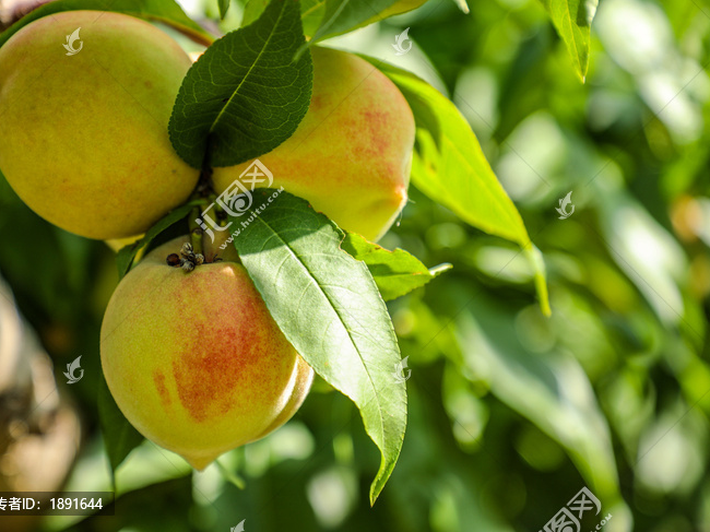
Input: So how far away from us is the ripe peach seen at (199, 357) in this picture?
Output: ~31.2 cm
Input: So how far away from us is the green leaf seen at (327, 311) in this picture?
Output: ~30.6 cm
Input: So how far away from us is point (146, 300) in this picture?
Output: ~32.0 cm
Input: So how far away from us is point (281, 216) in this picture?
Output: ~32.6 cm
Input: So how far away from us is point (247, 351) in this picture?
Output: ~31.5 cm
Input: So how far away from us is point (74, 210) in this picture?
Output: ~33.8 cm
